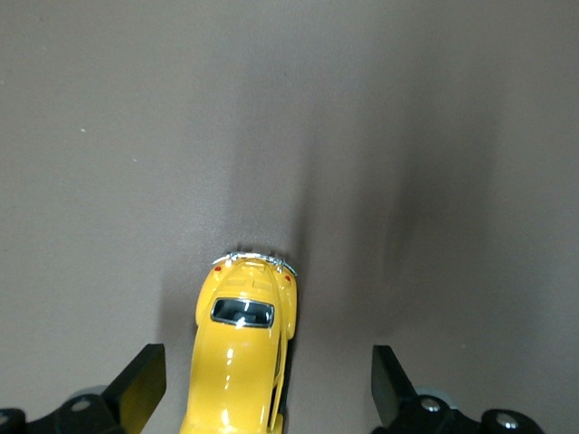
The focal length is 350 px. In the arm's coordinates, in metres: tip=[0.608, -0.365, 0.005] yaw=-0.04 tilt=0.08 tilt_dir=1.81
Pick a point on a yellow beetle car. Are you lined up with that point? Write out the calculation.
Yellow beetle car: pixel (246, 312)
Spot straight below the gripper: (270, 353)
Offset right in the image ≈ -0.008 m
Offset up in the image ≈ 0.026 m
Image right, in the arm's axes = (cos(yaw), sin(yaw)) = (cos(-0.04), sin(-0.04)) = (0.999, -0.040)
Image up, in the arm's axes = (-sin(yaw), cos(yaw)) = (0.040, 0.999)
Move = offset right × image right + offset up × image up = -0.008 × (0.999, -0.040) + 0.026 × (0.040, 0.999) = (-0.007, 0.026) m
New position = tip + move = (0.608, -0.365) + (-0.007, 0.026) = (0.601, -0.339) m
Distance to move = √((-0.007)² + 0.026²) = 0.027 m
Lined up (within 0.02 m)? 0.027 ≥ 0.02, so no
